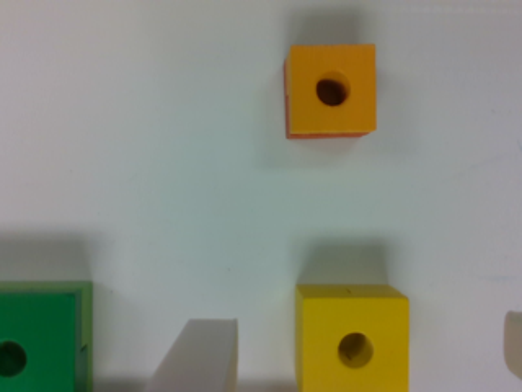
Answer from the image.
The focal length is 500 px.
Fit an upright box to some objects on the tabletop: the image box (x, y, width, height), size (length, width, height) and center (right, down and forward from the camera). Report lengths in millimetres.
orange cube: [284, 44, 93, 95]; [42, 42, 30]; [32, -49, 248] mm

